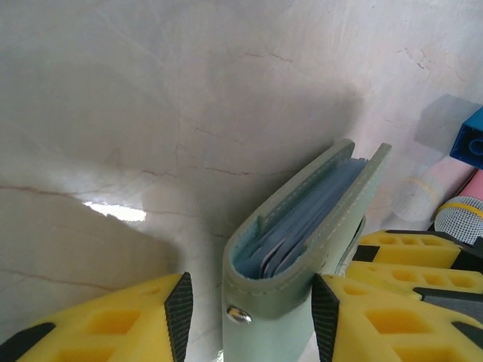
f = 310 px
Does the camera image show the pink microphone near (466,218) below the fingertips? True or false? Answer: false
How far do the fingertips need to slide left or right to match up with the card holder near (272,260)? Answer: right 0.6 centimetres
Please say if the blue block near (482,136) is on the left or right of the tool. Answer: right
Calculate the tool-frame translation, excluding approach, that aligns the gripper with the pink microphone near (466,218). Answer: right 21.1 centimetres and down 10.0 centimetres
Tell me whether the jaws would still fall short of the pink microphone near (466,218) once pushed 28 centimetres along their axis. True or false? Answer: false
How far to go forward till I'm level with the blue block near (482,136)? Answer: approx. 15.0 centimetres
